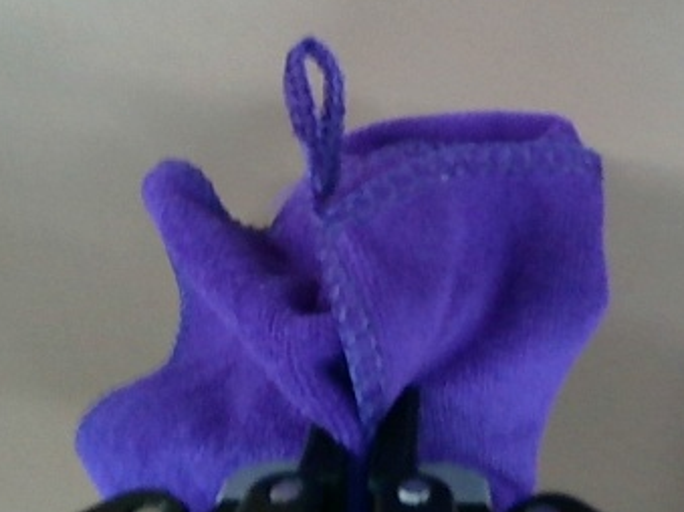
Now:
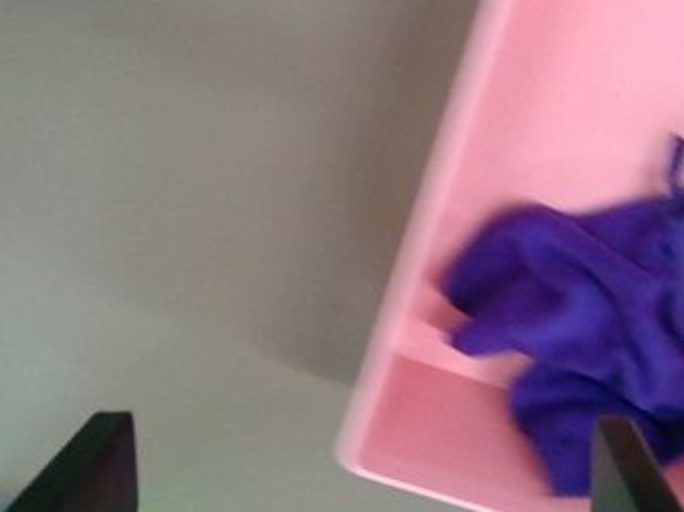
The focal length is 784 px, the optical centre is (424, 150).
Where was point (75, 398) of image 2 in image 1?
out of view
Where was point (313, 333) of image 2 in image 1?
out of view
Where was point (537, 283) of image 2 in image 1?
out of view
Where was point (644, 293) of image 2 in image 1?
out of view
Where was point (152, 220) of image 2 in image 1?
out of view
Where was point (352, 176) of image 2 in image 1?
out of view
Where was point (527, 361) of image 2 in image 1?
out of view
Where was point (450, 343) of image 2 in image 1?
out of view
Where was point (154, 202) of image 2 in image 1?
out of view
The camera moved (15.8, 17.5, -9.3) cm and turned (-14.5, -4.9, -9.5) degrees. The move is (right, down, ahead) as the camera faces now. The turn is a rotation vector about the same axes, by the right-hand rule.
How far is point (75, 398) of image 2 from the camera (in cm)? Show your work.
In image 1: out of view, so can't triangulate
Estimated depth ≈ 56.8 cm
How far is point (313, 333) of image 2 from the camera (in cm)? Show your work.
In image 1: out of view, so can't triangulate
Estimated depth ≈ 52.4 cm
